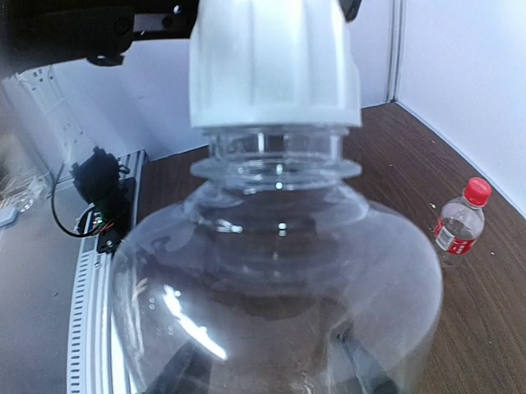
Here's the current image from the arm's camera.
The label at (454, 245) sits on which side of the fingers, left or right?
Right for the label at (454, 245).
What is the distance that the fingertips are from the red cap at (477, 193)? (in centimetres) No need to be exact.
My estimate: 28 centimetres.
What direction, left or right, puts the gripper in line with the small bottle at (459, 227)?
Looks like right.
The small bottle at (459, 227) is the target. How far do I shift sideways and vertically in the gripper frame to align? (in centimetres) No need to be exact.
Shift 23 centimetres right and 6 centimetres down.
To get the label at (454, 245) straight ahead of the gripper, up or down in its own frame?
It's down in the gripper's frame.
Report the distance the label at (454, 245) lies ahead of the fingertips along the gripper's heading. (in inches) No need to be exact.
Looks like 7 inches.
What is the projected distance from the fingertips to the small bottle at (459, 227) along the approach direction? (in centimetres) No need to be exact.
The small bottle at (459, 227) is 18 centimetres ahead.
